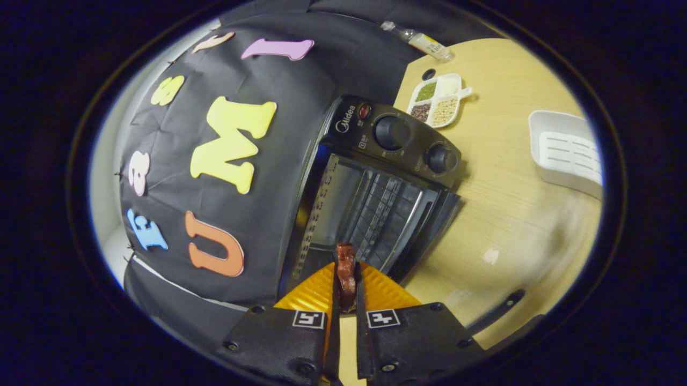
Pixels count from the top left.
In this photo, of the black cloth booth wall at pixel x=301, y=118 and the surface at x=411, y=133, the more distant one is the black cloth booth wall at pixel x=301, y=118.
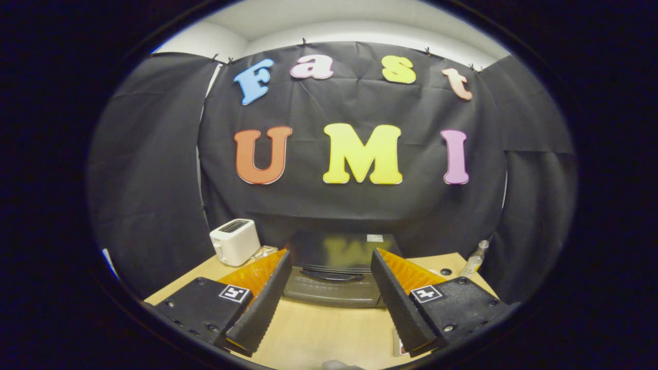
In this photo, of the toaster oven at pixel x=336, y=272 and the small dark round cap at pixel x=445, y=271, the more distant one is the small dark round cap.
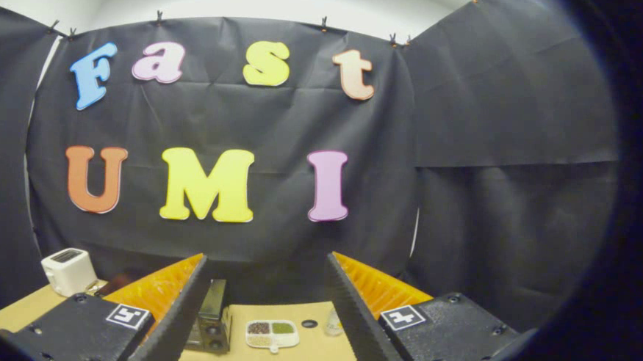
In this photo, of the small dark disc at pixel x=309, y=323 and the dish at pixel x=272, y=334, the more distant one is the small dark disc.
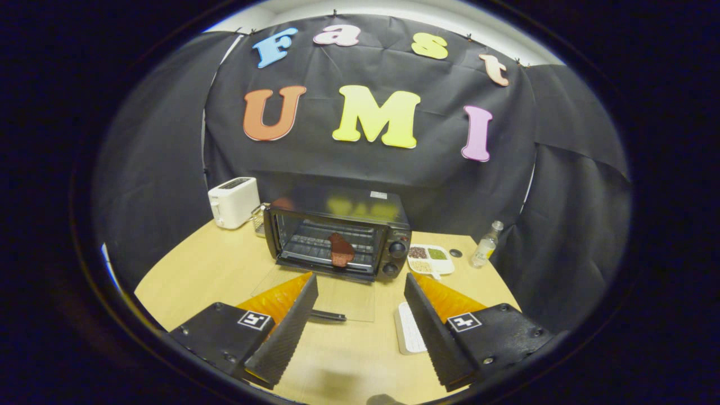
In this photo, of the white divided dish at pixel x=431, y=259 and the dark handle at pixel x=328, y=316, the more distant one is the white divided dish.
